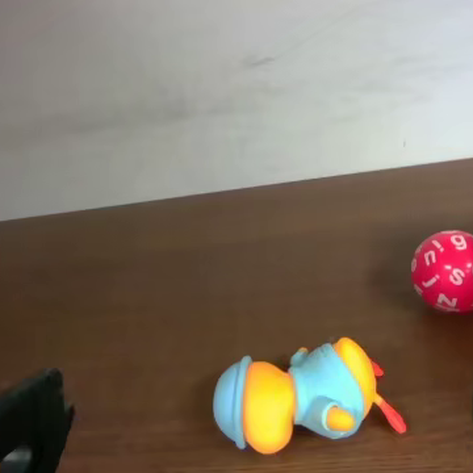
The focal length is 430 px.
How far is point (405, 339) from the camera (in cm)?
32.7
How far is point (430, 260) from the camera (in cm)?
32.7
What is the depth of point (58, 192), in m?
0.662
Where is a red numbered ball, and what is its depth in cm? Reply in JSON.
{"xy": [453, 262], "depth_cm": 31.8}
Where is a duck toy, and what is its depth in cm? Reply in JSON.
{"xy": [319, 396], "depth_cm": 24.9}
